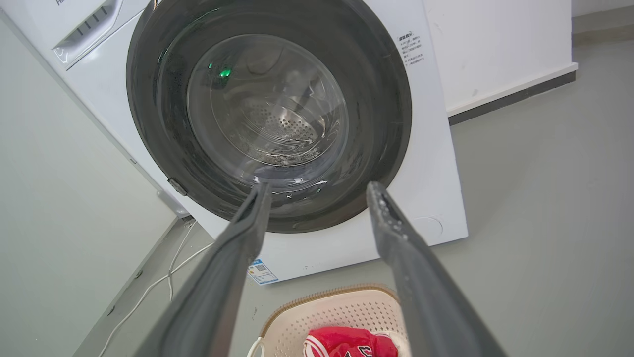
**Tell me the distance from the viewpoint to pixel <78, 156>. In cm, please. Spell it out.**
One hundred three centimetres

**Tell me the distance from the viewpoint to pixel <135, 209>. In cm, please. Spell it out.**
One hundred twenty-one centimetres

**Tell me the distance from the viewpoint to pixel <121, 74>. In cm, please. Spell it out.**
Forty-two centimetres

**Tell me the distance from the viewpoint to pixel <160, 42>. In cm, please. Spell it out.**
Thirty-seven centimetres

**Tell me the distance from the viewpoint to pixel <204, 311>. In cm, please. Spell it out.**
Six centimetres

**Tell me the distance from the viewpoint to pixel <290, 297>. In cm, please. Spell it out.**
Seventy-two centimetres

**Say how far pixel <121, 74> is from pixel <160, 42>. In cm, please. Spell it out.**
Twelve centimetres

